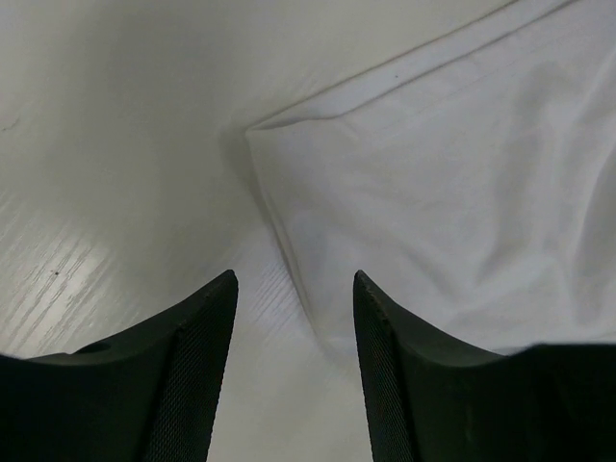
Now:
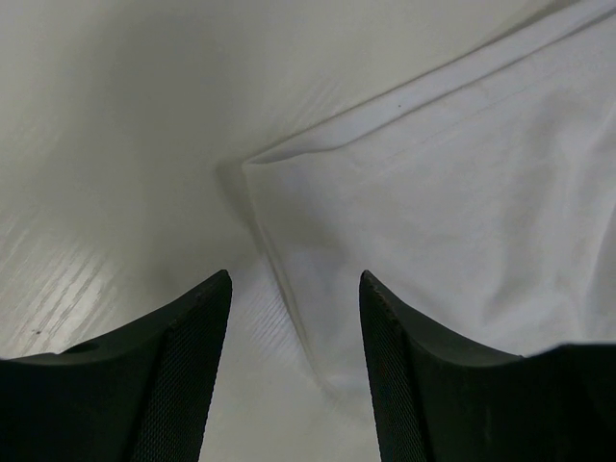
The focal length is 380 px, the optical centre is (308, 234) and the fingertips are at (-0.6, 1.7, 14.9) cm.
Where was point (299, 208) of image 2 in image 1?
[301, 174]
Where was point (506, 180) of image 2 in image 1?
[497, 149]
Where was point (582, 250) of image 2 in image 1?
[569, 216]
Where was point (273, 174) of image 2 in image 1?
[276, 141]
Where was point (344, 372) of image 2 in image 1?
[344, 334]
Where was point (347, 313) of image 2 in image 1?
[347, 278]
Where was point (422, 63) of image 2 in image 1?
[418, 35]
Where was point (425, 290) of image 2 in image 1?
[421, 253]
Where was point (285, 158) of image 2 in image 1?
[287, 125]
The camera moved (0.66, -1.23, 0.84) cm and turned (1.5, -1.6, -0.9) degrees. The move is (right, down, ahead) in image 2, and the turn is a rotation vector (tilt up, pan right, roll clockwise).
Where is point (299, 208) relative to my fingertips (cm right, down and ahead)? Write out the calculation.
Same point in image 1: (301, 174)
Lens distortion: small
Corrected for the turn = (301, 174) rotated by (-1.5, 1.6, 0.9) degrees = (312, 184)
Disparity in y = 184 - 208 = -24 px
Pixels from centre = 184 - 234 = -50 px
Depth = (focal length * move down - pixels from centre * move ahead) / disparity = (380 * (-1.23) - (-50) * 0.84) / (-24) = (-467.4 - (-42)) / (-24) = -425.4 / (-24) = 17.7 cm
Right of the camera = (x - centre x) * depth / focal length = (299 - 308) * 17.7 / 380 = -0.4 cm
Down from the camera = (y - centre y) * depth / focal length = (208 - 234) * 17.7 / 380 = -1.2 cm
From the fingertips = (right, down, depth) - fingertips = (-0.4, -1.2, 17.7) - (-0.6, 1.7, 14.9) = (0.2, -2.9, 2.8) cm
Between the fingers? no
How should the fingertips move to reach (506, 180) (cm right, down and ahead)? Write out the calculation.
Same point in image 1: (497, 149)
Lens distortion: small
Corrected for the turn = (497, 149) rotated by (-1.5, 1.6, 0.9) degrees = (511, 161)
Disparity in y = 161 - 180 = -19 px
Pixels from centre = 161 - 234 = -73 px
Depth = (focal length * move down - pixels from centre * move ahead) / disparity = (380 * (-1.23) - (-73) * 0.84) / (-19) = (-467.4 - (-61.32)) / (-19) = -406.08 / (-19) = 21.4 cm
Right of the camera: about 11.3 cm
Down from the camera: about -3.1 cm
From the fingertips = (right, down, depth) - fingertips = (11.3, -3.1, 21.4) - (-0.6, 1.7, 14.9) = (11.9, -4.8, 6.5) cm
Between the fingers? no
